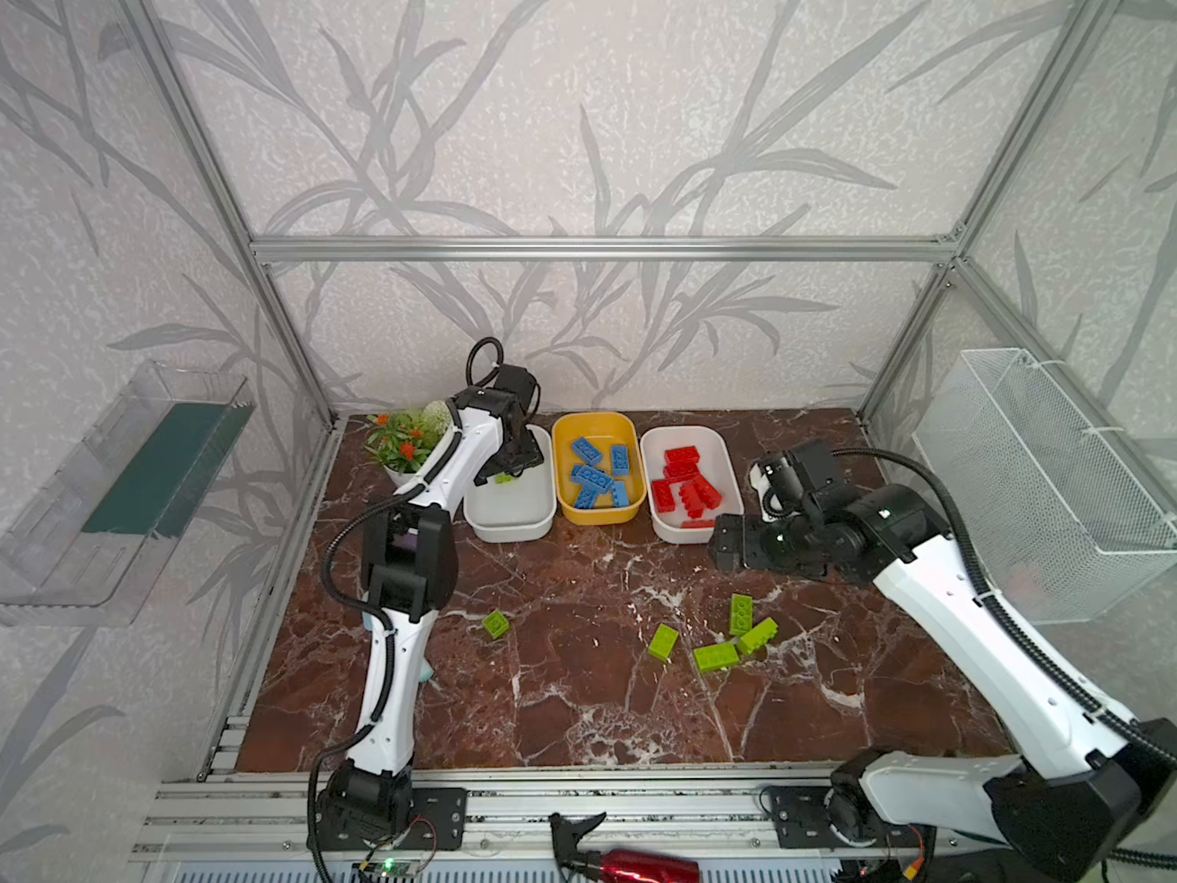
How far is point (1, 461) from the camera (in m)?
0.570
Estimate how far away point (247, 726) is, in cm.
83.5
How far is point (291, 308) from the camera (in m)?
1.057
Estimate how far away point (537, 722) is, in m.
0.835
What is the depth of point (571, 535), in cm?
103.7
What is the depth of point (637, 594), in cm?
96.4
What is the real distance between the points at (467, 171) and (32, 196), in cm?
52.6
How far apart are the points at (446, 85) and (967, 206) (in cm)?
83.3
